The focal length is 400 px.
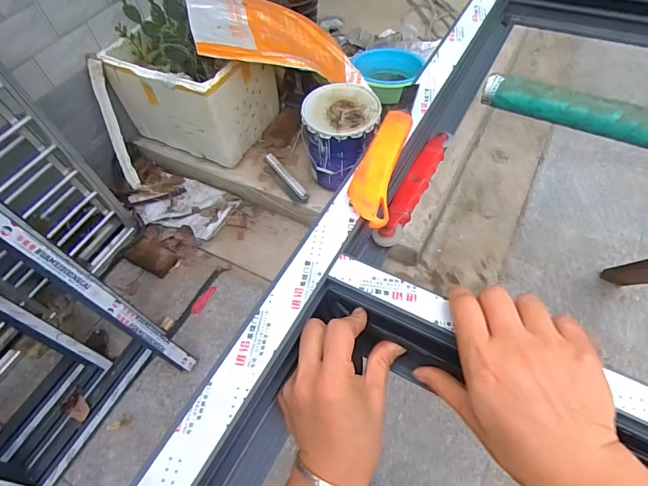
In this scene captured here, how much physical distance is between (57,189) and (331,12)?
183.2cm

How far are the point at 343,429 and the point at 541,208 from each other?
5.621 feet

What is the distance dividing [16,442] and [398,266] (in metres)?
1.420

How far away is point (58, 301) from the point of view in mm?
1470

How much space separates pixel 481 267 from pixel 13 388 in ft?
5.782

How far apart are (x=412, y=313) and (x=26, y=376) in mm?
1603

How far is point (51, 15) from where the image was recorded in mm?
1442

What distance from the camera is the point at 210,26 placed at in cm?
152.7

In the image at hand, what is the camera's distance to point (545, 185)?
5.880 feet

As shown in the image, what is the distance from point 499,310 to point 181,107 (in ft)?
5.269

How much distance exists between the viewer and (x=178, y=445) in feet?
0.876

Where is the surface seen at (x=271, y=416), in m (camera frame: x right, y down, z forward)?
(-0.046, 0.151, 0.345)

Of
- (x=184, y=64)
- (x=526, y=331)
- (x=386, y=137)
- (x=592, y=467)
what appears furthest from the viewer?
(x=184, y=64)

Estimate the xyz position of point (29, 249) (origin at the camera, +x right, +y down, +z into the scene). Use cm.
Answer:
(-70.0, 1.5, 93.1)

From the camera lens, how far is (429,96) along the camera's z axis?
464 millimetres

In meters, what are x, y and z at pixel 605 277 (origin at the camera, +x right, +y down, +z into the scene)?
(1.055, 0.130, 1.508)

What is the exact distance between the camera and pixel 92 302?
1.076 metres

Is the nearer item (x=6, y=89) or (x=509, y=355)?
(x=509, y=355)

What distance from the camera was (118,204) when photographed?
1631mm

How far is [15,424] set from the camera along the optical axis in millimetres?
1290

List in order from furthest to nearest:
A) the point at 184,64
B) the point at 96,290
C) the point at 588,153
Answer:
the point at 588,153
the point at 184,64
the point at 96,290

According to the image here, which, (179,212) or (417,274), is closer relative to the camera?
(417,274)

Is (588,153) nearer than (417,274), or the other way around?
(417,274)
